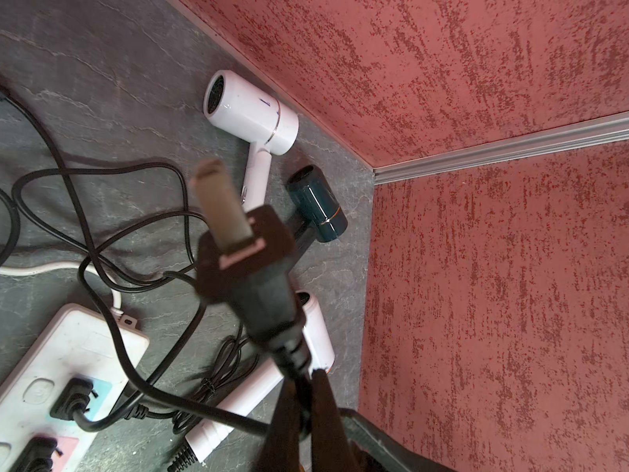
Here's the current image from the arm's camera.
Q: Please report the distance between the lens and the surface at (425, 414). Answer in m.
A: 0.589 metres
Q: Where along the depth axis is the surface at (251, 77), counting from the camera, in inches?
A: 15.9 inches
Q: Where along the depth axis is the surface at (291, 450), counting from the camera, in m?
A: 0.062 metres
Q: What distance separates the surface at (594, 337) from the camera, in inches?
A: 18.1 inches
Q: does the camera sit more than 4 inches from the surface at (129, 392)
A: yes
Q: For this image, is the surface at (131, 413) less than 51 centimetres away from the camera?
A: yes
